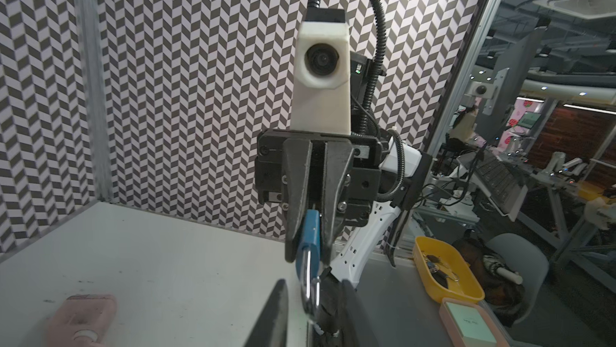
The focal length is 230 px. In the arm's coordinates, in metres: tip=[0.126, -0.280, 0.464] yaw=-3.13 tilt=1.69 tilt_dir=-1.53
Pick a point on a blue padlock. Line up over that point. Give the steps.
Blue padlock: pixel (310, 233)
Where the gripper would land: (308, 294)
Gap right in the picture ≈ -0.001 m
Gap up in the picture ≈ 0.021 m
Picture right, in the arm's axes = (cos(yaw), sin(yaw)) = (cos(-3.13), sin(-3.13)) = (-1.000, -0.012)
Picture up, in the arm's axes = (-sin(yaw), cos(yaw)) = (0.012, -1.000)
Move = gap right × picture right + gap up × picture up = -0.001 × (-1.000, -0.012) + 0.021 × (0.012, -1.000) = (0.001, -0.021) m
New position = tip + move = (0.126, -0.280) + (0.001, -0.021) = (0.127, -0.301) m
Length of the move = √(0.001² + (-0.021)²) = 0.021 m
Lined up already (within 0.02 m)? 0.021 ≥ 0.02, so no
